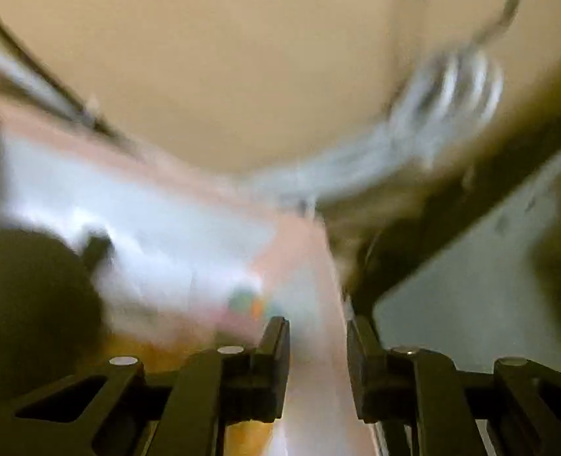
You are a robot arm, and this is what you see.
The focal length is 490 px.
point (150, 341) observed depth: 17.3 centimetres
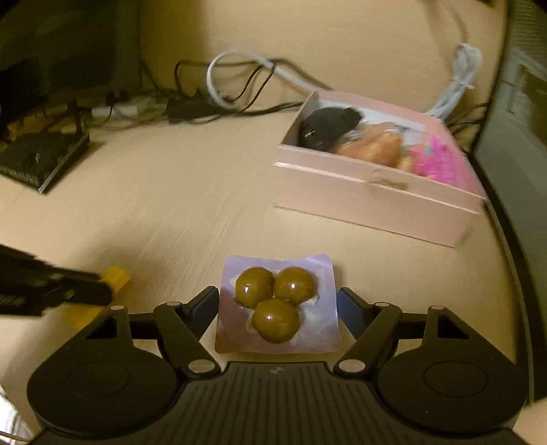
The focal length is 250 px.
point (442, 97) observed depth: 29.7 centimetres
